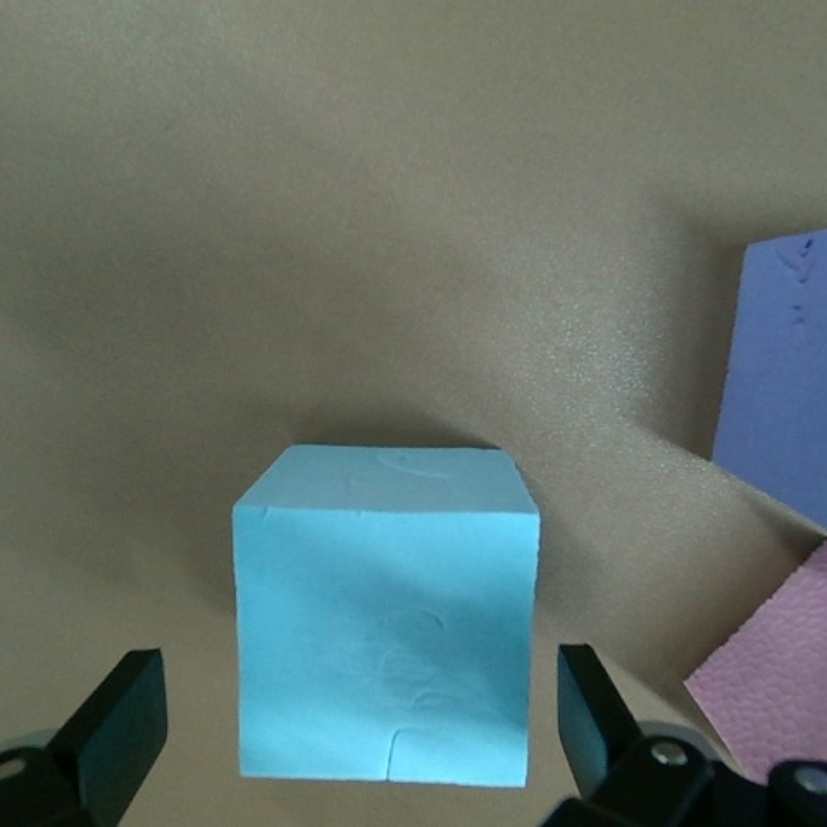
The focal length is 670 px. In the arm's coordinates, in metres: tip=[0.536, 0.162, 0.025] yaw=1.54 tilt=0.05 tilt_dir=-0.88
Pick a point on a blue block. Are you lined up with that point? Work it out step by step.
Blue block: pixel (383, 612)
Spot straight below the gripper: (361, 658)
Gap right in the picture: about 0.007 m
Gap up in the picture: about 0.026 m
Picture right, in the arm's axes = (cos(yaw), sin(yaw)) = (cos(1.54), sin(1.54)) = (0.031, 1.000)
Picture up, in the arm's axes = (-sin(yaw), cos(yaw)) = (-1.000, 0.031)
Move = gap right * picture right + gap up * picture up = 0.007 * (0.031, 1.000) + 0.026 * (-1.000, 0.031) = (-0.026, 0.008) m
New position = tip + move = (0.536, 0.162) + (-0.026, 0.008) = (0.510, 0.170) m
Length of the move = sqrt((-0.026)^2 + 0.008^2) = 0.027 m
Lined up (within 0.02 m)? 0.027 >= 0.02, so no
